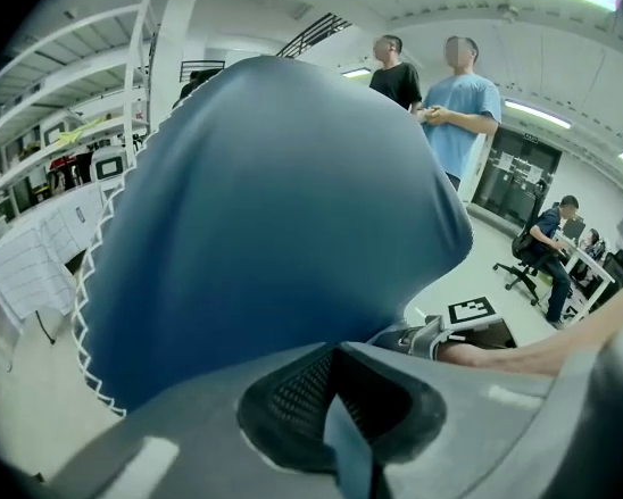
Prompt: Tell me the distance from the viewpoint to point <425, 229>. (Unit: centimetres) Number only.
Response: 21.7

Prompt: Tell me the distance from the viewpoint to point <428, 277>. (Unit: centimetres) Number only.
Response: 26.9

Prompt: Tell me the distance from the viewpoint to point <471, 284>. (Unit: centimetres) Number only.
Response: 119.9

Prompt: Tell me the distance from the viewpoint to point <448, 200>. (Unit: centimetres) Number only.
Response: 21.5

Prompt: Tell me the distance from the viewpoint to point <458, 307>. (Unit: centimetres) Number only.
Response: 16.1

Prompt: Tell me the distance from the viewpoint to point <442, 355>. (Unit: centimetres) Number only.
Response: 12.9

